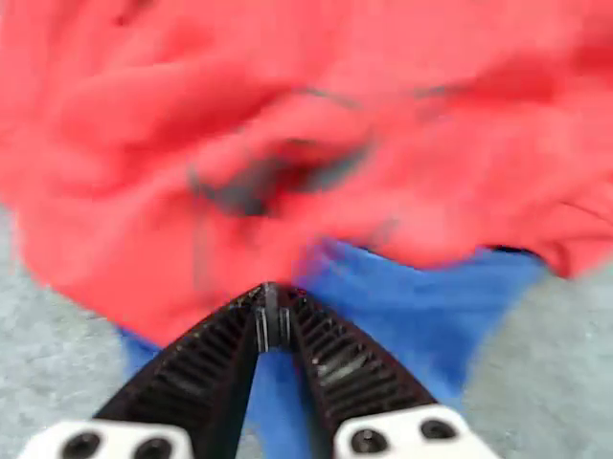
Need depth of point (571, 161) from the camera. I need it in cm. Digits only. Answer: 14.2
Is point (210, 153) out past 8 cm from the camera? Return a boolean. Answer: true
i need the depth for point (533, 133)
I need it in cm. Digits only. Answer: 14.4
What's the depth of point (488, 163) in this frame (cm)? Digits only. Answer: 14.4
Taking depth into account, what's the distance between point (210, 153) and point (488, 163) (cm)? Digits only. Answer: 9.2
